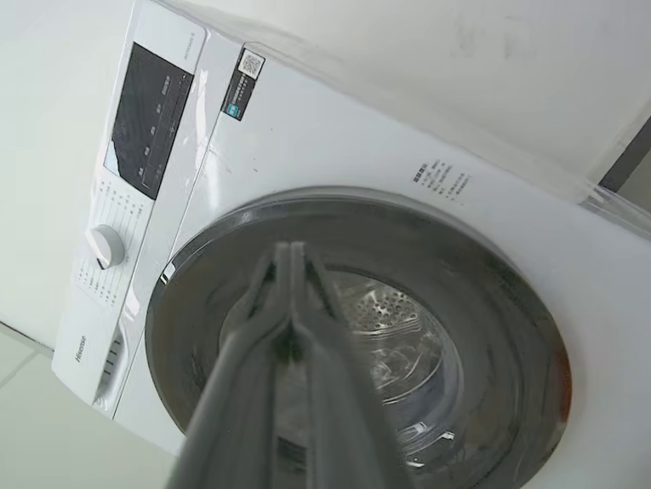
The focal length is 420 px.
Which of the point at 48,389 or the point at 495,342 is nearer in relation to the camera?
the point at 495,342

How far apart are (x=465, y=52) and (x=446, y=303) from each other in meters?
0.674

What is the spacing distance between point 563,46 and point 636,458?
0.752 m

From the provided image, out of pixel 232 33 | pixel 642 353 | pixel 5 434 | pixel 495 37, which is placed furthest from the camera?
pixel 5 434

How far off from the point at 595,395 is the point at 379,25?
0.781 m

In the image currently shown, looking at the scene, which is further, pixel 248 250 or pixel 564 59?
pixel 564 59

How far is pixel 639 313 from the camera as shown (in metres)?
0.458

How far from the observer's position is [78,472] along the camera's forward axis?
1145mm

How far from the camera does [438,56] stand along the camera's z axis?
0.914 metres

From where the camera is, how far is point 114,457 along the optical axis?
1.237m

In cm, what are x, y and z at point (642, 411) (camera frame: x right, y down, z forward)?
(36.2, 19.0, 50.8)

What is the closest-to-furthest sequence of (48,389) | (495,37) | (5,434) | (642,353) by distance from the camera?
(642,353)
(495,37)
(5,434)
(48,389)

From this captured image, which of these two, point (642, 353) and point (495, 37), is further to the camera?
point (495, 37)

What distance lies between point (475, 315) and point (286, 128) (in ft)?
0.888

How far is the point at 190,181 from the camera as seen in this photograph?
1.529 feet

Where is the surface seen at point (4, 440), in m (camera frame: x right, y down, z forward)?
(-0.921, 0.567, 1.115)

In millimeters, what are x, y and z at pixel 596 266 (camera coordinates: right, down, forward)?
(268, 21, 441)

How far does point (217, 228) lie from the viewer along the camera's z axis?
438 mm

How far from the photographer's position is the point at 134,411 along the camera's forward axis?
25.13 inches

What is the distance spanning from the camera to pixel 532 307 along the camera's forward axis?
0.417 meters

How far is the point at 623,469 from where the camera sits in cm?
55.0

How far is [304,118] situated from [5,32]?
1149 mm

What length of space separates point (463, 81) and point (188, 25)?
0.694 m
